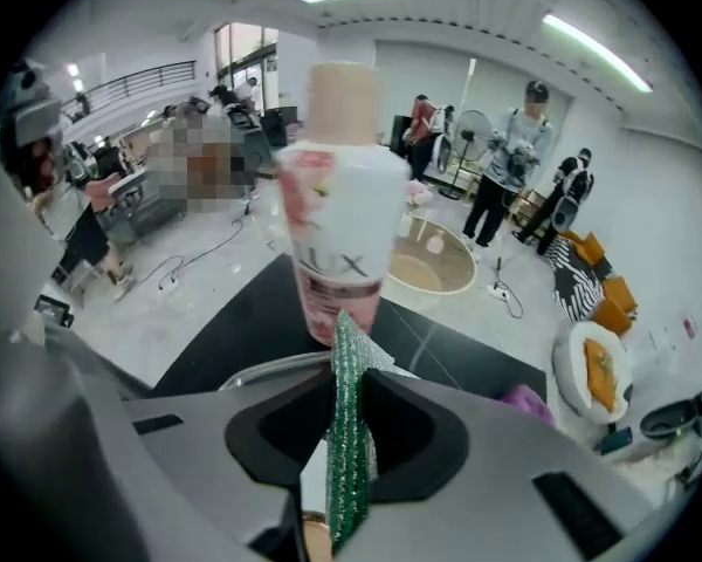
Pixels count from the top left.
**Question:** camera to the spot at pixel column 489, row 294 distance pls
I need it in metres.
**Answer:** 1.303

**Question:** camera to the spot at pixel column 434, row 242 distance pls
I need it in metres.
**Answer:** 0.821

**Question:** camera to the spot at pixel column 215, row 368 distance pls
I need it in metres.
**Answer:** 0.169

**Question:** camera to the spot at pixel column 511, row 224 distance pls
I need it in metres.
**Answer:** 2.358

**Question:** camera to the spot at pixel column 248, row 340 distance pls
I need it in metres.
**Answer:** 0.198

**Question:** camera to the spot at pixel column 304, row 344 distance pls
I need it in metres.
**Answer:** 0.201

